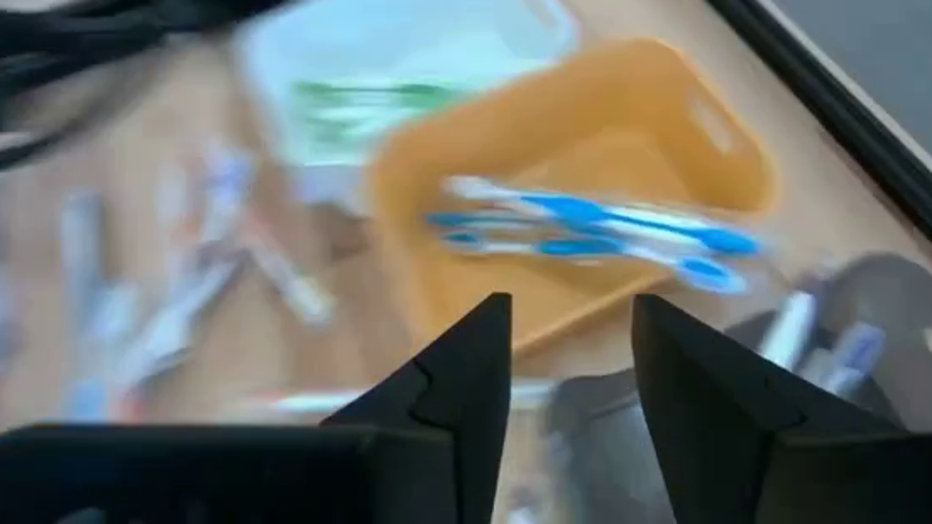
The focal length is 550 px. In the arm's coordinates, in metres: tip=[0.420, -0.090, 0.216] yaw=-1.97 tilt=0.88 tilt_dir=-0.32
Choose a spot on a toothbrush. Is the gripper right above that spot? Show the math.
Toothbrush: pixel (680, 229)
Where the gripper would land: (578, 455)
Error right in the image ≈ 0.057 m
Error up in the image ≈ 0.099 m
Image right, in the arm's axes = (cos(yaw), sin(yaw)) = (cos(-1.97), sin(-1.97)) = (-0.389, -0.921)
Image up, in the arm's axes = (-sin(yaw), cos(yaw)) = (0.921, -0.389)
Move = error right * image right + error up * image up = 0.057 * (-0.389, -0.921) + 0.099 * (0.921, -0.389) = (0.069, -0.091) m
Target = tip + move = (0.420, -0.090) + (0.069, -0.091) = (0.489, -0.181) m
Length of the move = sqrt(0.069^2 + (-0.091)^2) = 0.114 m
Lined up (within 0.02 m)? 0.114 >= 0.02, so no
